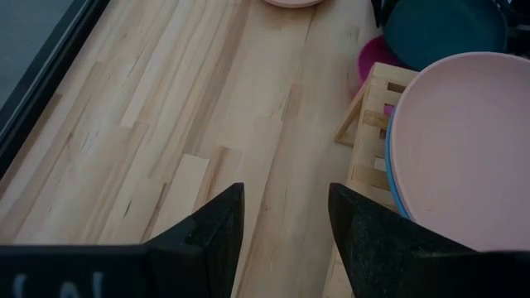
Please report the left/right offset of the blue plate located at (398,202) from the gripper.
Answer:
3.3 in to the right
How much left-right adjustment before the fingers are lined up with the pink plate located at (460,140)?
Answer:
5.6 in to the right
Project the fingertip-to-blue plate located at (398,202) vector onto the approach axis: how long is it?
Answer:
2.7 in
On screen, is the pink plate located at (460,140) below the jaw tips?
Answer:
no
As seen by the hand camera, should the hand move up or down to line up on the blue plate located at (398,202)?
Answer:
down
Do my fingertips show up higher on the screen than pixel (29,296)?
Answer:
yes
